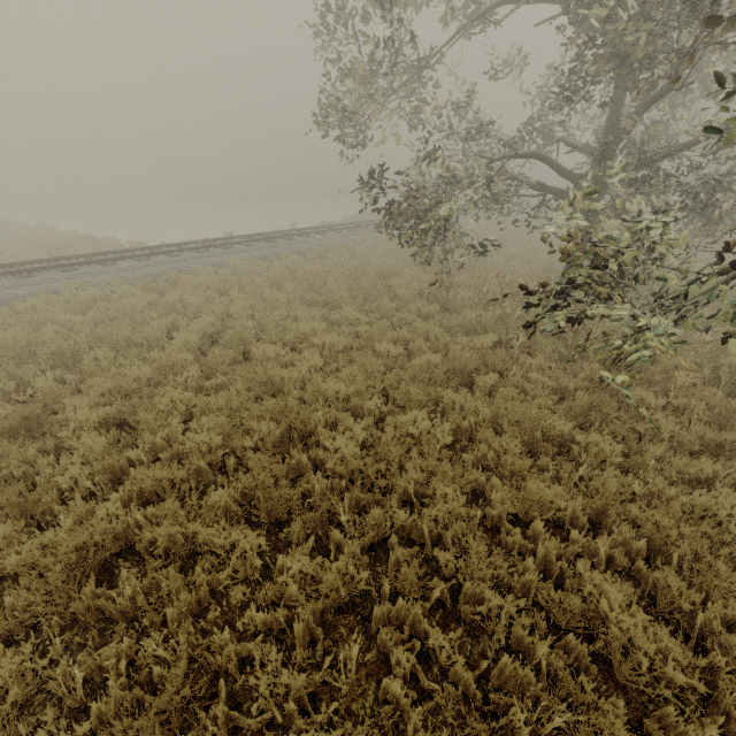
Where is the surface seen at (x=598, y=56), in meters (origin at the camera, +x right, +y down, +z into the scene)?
(4.43, -5.97, 7.07)

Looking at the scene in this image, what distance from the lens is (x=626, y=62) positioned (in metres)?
6.88

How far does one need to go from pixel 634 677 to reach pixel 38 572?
5411mm

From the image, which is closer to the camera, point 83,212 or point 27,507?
point 27,507

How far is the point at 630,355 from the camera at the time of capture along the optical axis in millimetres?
4324

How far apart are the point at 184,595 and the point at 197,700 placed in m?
0.89

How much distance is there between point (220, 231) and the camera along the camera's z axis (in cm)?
3002

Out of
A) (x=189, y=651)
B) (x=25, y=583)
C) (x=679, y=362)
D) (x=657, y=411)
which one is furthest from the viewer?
(x=679, y=362)

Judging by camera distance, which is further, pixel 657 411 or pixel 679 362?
pixel 679 362

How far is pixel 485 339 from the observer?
26.0ft

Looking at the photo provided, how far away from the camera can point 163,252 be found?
1540 centimetres

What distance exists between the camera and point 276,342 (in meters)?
8.57

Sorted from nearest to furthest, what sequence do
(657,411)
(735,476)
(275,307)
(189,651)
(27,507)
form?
(189,651)
(27,507)
(735,476)
(657,411)
(275,307)

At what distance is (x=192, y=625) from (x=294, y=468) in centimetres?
206

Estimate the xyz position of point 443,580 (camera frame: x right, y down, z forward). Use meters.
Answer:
(0.79, 2.22, 3.85)

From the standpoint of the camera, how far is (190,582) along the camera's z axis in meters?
3.55

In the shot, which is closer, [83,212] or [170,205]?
[83,212]

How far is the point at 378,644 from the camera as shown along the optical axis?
10.7 feet

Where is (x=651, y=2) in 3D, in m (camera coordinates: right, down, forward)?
(4.21, -5.42, 5.46)

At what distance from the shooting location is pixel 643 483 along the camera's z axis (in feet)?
16.0
